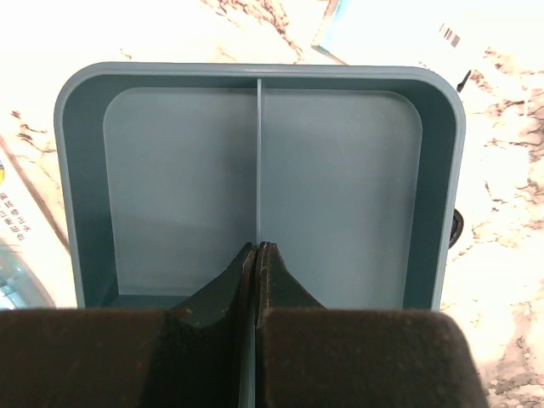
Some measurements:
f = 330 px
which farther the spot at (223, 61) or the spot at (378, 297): The spot at (378, 297)
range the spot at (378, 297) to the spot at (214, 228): 102 millimeters
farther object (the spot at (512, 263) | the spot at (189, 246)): The spot at (512, 263)
